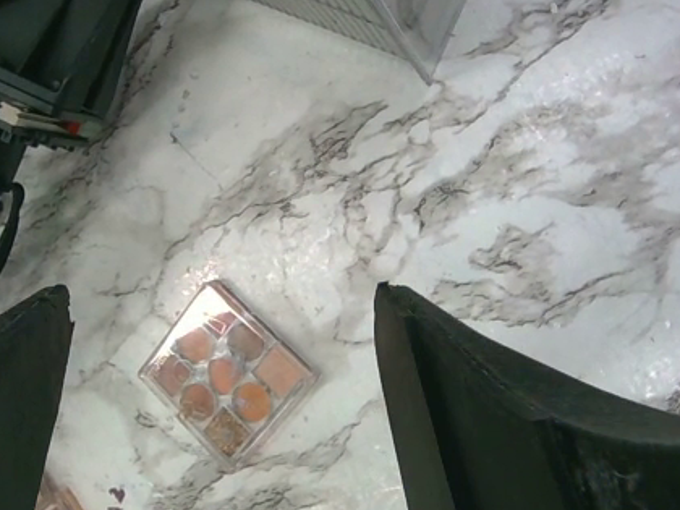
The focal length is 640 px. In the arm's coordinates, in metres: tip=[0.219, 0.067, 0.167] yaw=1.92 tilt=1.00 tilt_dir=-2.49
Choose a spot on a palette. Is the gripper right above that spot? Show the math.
Palette: at (232, 379)
Going straight down, the gripper lands at: (383, 281)
Error right in the picture ≈ -0.075 m
Error up in the picture ≈ -0.047 m
Picture right, in the arm's axes = (cos(yaw), sin(yaw)) = (cos(1.92), sin(1.92)) = (-0.342, 0.940)
Picture up, in the arm's axes = (-sin(yaw), cos(yaw)) = (-0.940, -0.342)
Move = error right · picture right + error up · picture up = -0.075 · (-0.342, 0.940) + (-0.047) · (-0.940, -0.342) = (0.070, -0.054) m
New position = tip + move = (0.219, 0.067) + (0.070, -0.054) = (0.289, 0.013) m
Length of the move = √(0.070² + (-0.054)²) = 0.088 m
Lined up (within 0.02 m)? 0.088 ≥ 0.02, so no
